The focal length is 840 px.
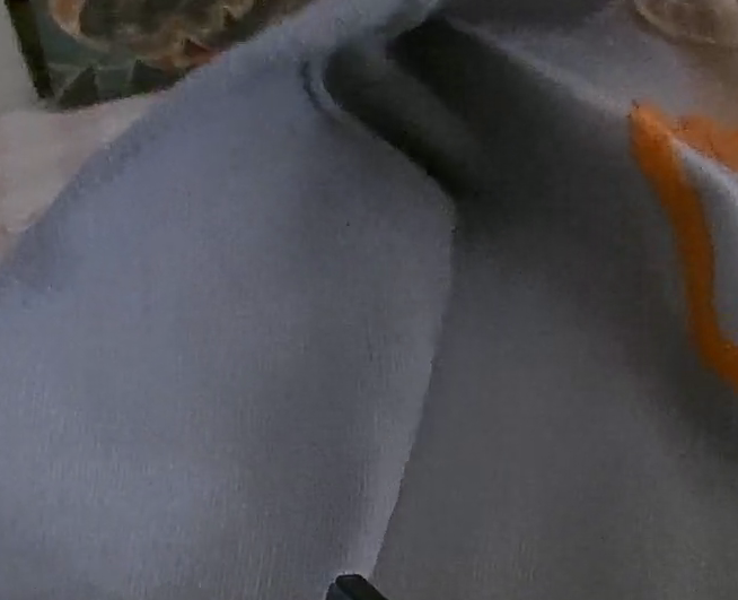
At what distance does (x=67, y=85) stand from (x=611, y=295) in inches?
12.53

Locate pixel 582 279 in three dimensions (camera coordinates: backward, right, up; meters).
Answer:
(-0.261, 0.068, 0.007)

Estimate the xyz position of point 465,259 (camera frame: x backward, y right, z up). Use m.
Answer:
(-0.276, 0.032, 0.013)

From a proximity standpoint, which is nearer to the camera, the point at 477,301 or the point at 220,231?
the point at 220,231

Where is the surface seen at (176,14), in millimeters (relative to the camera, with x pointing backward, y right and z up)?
(-425, -96, 154)

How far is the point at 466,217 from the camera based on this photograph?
0.290 meters

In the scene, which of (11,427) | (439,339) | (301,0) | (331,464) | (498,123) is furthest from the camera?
(301,0)

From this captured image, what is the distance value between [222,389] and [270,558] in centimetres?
4.6

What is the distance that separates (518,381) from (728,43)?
23.6cm

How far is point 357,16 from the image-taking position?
0.215 metres

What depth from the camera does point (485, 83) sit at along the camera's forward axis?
0.288 meters

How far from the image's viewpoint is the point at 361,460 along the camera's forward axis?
21.4 cm

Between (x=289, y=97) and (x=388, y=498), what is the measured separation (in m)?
0.129

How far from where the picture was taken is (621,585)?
181 millimetres

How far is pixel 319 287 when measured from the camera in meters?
0.244

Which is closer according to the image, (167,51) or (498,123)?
(498,123)

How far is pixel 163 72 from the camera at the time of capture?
0.438 metres

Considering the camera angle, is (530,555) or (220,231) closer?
(530,555)

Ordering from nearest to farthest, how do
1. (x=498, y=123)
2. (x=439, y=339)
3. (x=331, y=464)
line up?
(x=331, y=464) → (x=439, y=339) → (x=498, y=123)

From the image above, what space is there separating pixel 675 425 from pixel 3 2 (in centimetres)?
40.0

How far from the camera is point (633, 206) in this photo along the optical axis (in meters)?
0.251

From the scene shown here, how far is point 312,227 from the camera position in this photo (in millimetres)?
252
